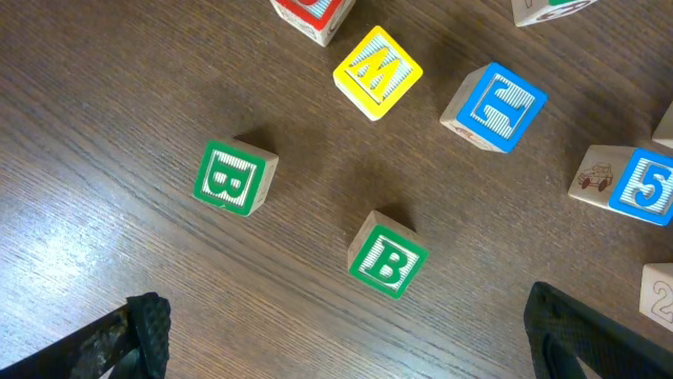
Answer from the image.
Prompt: Which one is closer to the fingertips here, the green block at (386, 253) or the pale block at (657, 273)?
(1) the pale block
(2) the green block
Response: 2

Prompt: Is the target, the blue block at (498, 112), left or right of where the fingers are?
(1) right
(2) left
Response: 1

Prompt: How far apart sideways are the gripper tips and the yellow-faced wooden cube at (376, 73), and in what direction?
Response: 0.019 m to the right

Prompt: Please tell me the depth of the yellow-faced wooden cube at (376, 73) as seen from the camera.
(1) 0.154 m
(2) 1.468 m
(3) 0.692 m
(4) 0.326 m
Response: 1

